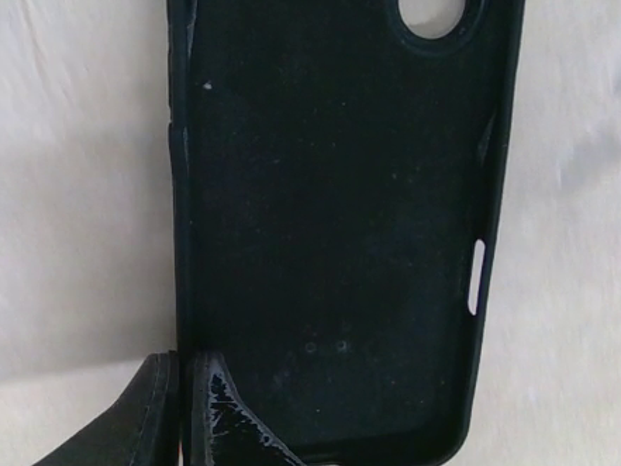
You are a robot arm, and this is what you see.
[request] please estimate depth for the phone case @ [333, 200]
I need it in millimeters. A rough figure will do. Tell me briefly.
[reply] Close to 151 mm.
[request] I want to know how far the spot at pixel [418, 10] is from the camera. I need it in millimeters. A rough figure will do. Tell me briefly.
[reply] Roughly 145 mm from the viewpoint.
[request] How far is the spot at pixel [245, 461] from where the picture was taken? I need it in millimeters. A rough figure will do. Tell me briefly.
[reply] 79 mm or so.
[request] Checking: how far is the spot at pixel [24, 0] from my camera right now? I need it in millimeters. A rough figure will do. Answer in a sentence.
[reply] I'd say 115 mm.
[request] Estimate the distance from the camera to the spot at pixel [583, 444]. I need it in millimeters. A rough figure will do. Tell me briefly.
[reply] Maybe 215 mm.
